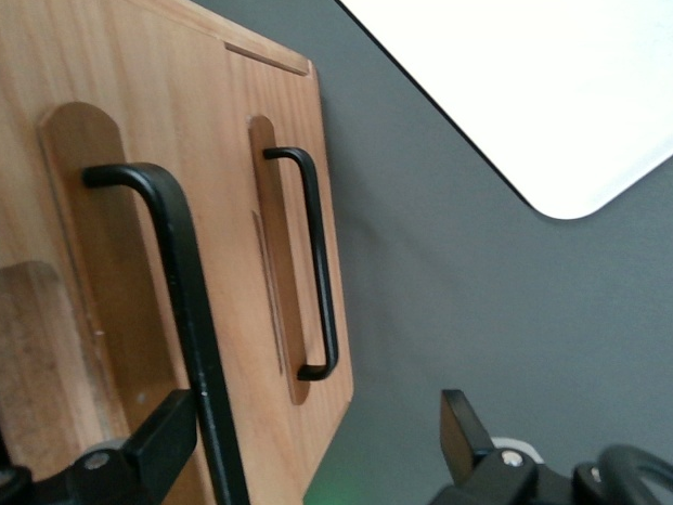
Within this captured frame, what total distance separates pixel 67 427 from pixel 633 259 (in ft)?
1.29

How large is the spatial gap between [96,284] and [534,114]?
32.9 cm

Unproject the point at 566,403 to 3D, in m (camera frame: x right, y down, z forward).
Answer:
(0.215, 0.142, 0.386)

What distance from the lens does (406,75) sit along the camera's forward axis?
1.177 ft

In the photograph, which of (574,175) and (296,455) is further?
(574,175)

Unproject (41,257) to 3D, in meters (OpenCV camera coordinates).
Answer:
(-0.093, 0.002, 0.131)

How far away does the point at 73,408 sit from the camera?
0.14m

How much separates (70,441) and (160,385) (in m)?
0.04

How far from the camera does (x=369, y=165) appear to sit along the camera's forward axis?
391 mm

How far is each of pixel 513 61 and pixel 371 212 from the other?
0.566 feet

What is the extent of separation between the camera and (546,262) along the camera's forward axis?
0.36 metres

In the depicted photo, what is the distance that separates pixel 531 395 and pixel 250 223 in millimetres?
316

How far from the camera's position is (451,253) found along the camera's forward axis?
0.39 meters

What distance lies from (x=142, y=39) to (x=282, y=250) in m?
0.16

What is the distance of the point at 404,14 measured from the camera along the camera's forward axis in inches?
13.54

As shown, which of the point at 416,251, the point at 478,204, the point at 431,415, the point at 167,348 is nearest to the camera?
the point at 167,348

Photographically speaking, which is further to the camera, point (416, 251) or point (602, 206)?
point (416, 251)

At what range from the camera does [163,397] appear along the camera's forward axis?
17.2 cm

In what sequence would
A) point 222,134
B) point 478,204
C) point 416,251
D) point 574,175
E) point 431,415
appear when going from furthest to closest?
point 431,415
point 416,251
point 478,204
point 574,175
point 222,134

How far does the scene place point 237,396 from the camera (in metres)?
0.23

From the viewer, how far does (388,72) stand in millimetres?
364

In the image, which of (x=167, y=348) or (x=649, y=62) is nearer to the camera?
(x=167, y=348)

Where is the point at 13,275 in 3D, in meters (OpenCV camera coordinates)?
(-0.096, 0.007, 0.124)
